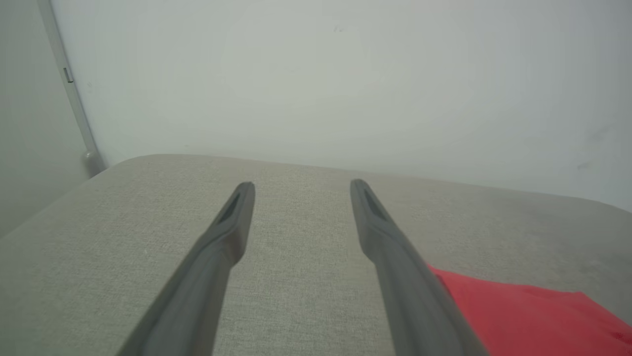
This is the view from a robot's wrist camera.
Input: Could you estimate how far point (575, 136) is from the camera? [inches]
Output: About 24 in
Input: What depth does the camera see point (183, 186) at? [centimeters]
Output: About 39 cm
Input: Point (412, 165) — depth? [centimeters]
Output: About 67 cm
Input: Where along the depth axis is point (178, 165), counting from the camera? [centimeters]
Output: About 45 cm
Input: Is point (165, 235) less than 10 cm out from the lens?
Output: Nope
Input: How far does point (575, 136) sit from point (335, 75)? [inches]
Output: About 26 in
